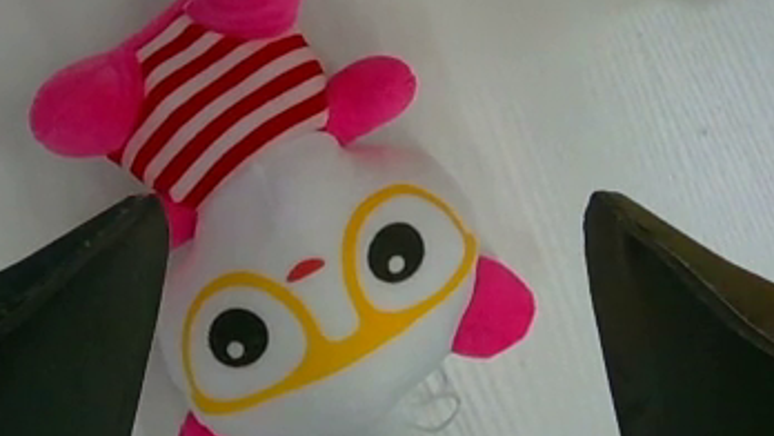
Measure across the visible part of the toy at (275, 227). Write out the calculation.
Real size ≈ 16.5 cm
Opposite edges: (162, 16), (376, 416)
Size in pixels = sqrt((376 - 162)^2 + (416 - 16)^2) = 454 px
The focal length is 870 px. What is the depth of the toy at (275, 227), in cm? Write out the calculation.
Depth = focal length * real size / size in pixels = 870 * 16.5 / 454 = 31.6 cm
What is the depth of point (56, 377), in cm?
10.0
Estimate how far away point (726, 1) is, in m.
0.384
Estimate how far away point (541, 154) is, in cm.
37.7
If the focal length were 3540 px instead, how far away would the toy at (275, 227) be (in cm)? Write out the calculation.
Depth = focal length * real size / size in pixels = 3540 * 16.5 / 454 = 128.7 cm
